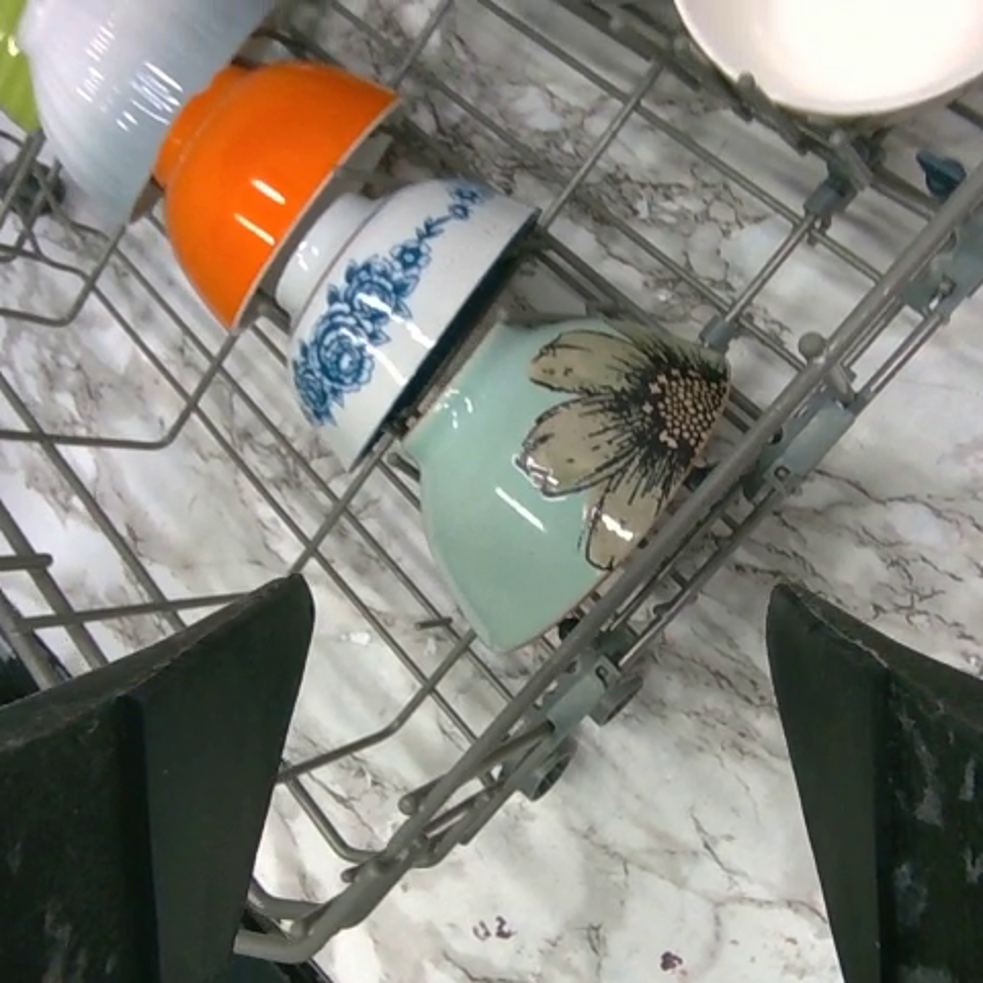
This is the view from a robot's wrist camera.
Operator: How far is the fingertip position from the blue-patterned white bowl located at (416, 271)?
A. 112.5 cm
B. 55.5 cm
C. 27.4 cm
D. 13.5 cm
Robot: D
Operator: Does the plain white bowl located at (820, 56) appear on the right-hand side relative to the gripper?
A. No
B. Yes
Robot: B
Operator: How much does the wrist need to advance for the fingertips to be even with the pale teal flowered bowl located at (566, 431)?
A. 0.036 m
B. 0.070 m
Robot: B
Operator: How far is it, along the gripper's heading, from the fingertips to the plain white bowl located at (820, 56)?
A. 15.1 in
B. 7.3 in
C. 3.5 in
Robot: B
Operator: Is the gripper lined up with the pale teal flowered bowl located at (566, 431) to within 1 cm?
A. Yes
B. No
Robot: B
